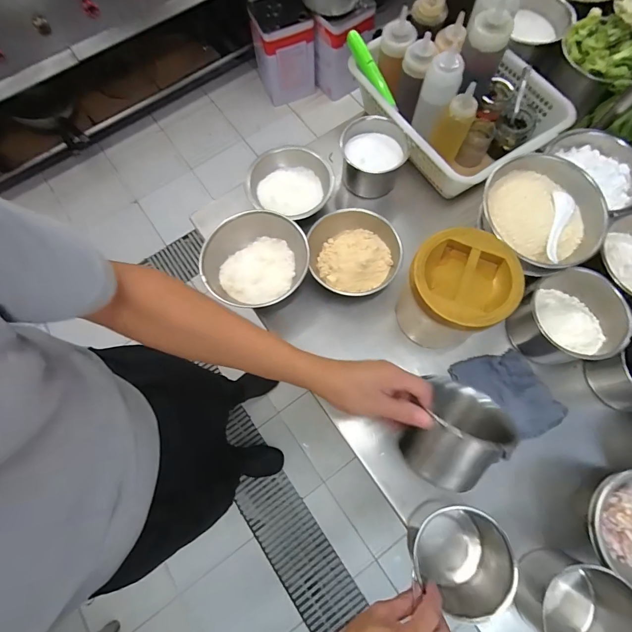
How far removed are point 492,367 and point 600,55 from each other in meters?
0.567

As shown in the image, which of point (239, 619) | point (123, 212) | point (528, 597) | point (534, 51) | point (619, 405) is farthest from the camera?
point (123, 212)

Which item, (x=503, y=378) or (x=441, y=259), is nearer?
(x=441, y=259)

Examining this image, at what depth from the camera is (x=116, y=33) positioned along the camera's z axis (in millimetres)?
1249

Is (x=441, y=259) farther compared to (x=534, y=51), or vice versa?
(x=534, y=51)

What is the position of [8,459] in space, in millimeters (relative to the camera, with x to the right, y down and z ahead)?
(-205, 96, 237)

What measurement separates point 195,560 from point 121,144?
1.778m

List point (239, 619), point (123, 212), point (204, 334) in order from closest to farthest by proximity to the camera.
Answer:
point (204, 334) → point (239, 619) → point (123, 212)

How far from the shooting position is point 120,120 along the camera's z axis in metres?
1.610

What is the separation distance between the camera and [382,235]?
0.641m

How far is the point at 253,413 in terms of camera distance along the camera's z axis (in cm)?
135.2

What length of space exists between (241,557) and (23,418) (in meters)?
1.252

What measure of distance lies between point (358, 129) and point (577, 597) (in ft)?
2.590

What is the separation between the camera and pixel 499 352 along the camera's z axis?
59.4 centimetres

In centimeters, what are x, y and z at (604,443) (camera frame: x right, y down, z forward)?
(48.4, 21.3, 59.8)

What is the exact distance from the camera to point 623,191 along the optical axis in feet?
1.869

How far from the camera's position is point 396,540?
120.6 cm

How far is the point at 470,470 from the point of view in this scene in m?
0.393

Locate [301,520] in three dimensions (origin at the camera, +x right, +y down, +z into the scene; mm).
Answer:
(-52, 721, 1255)

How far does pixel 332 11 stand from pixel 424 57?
1.289 meters

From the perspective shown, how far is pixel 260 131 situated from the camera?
5.714 feet

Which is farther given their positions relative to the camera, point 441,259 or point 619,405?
point 619,405

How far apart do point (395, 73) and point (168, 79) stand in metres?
1.400
